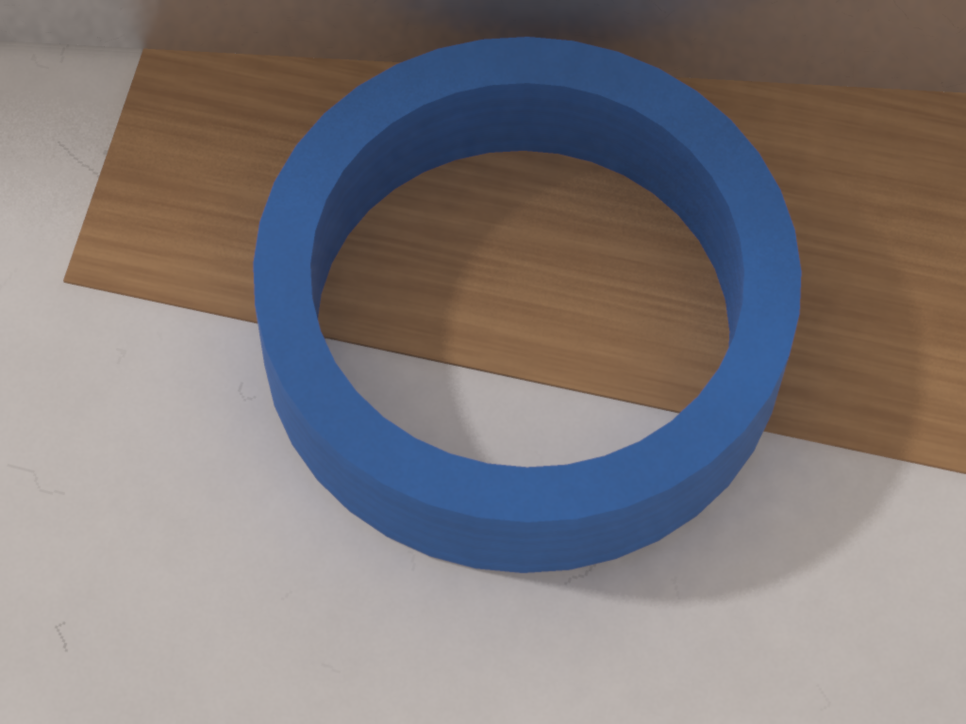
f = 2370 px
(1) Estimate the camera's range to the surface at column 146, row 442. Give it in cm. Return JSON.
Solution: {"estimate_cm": 42.7}
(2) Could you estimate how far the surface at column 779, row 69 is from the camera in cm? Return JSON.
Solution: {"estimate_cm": 45.7}
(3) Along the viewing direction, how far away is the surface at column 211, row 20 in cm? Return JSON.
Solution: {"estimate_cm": 45.2}
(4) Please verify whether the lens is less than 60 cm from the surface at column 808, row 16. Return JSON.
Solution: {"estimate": true}
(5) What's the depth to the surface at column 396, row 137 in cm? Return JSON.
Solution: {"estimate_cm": 43.3}
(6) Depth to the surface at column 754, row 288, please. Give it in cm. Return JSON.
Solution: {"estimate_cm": 41.4}
